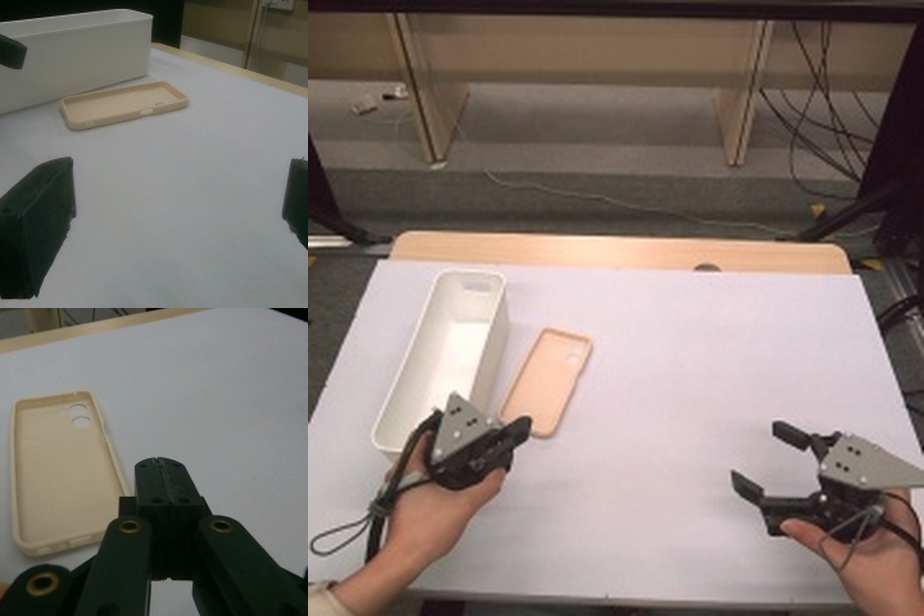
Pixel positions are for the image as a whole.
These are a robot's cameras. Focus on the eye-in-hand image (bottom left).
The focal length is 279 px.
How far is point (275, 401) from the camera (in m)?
0.35
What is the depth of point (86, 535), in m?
0.20
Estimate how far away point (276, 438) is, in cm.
29.2
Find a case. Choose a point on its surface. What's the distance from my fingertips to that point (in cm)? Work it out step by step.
Where the fingertips would meet: pixel (157, 480), depth ≈ 11.4 cm
Case: pixel (56, 475), depth ≈ 24.7 cm
Forward = object depth - fingertip depth = 24.7 - 11.4 = 13.3 cm
Right of the fingertips ≈ -7.9 cm
Down from the fingertips ≈ 0.4 cm
Straight-line distance = √(forward² + right² + down²) = √(13.3² + (-7.9)² + 0.4²) = 15.5 cm
